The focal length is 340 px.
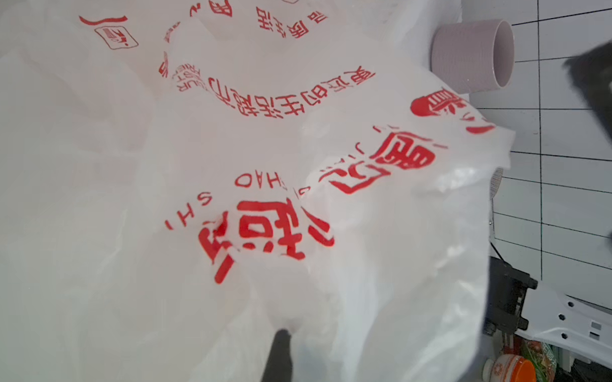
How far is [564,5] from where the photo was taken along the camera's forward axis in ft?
1.683

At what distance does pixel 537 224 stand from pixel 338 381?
0.745 metres

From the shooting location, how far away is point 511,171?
68.6 cm

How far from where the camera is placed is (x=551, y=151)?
2.052ft

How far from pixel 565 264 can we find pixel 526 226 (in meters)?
0.088

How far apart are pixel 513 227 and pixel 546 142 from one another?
7.45 inches

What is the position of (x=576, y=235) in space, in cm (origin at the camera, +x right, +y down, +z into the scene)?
(48.6, 7.0, 66.3)

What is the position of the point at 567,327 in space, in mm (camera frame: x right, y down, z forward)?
(292, 141, 424)

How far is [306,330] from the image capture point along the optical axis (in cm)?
10.1

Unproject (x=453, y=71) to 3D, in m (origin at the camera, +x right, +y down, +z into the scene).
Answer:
(0.211, -0.164, 0.491)

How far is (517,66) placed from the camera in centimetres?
59.6

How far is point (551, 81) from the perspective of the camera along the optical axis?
57.3 cm

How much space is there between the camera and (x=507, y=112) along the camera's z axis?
640 millimetres

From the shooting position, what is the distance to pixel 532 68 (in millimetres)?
581

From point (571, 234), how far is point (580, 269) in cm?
6.7

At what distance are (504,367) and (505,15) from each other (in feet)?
2.184

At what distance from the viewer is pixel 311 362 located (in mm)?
98

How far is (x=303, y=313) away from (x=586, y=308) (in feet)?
1.543
